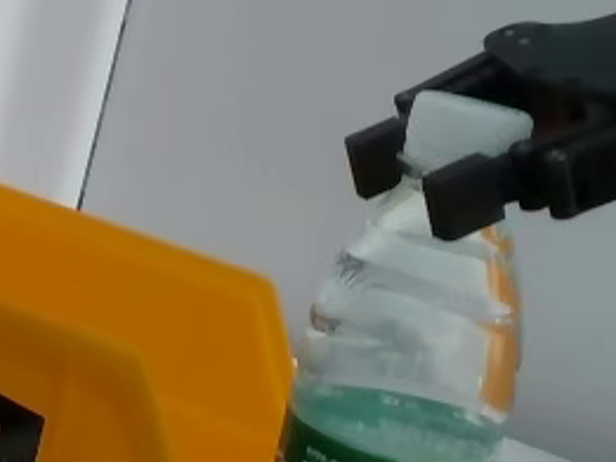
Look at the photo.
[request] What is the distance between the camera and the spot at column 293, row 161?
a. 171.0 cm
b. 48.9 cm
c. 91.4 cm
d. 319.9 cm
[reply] c. 91.4 cm
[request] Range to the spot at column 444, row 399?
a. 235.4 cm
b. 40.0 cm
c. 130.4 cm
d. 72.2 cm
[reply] b. 40.0 cm
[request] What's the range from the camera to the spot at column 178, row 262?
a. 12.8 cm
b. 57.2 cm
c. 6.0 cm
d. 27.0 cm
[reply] b. 57.2 cm
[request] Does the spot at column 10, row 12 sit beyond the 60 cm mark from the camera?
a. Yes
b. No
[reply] a. Yes
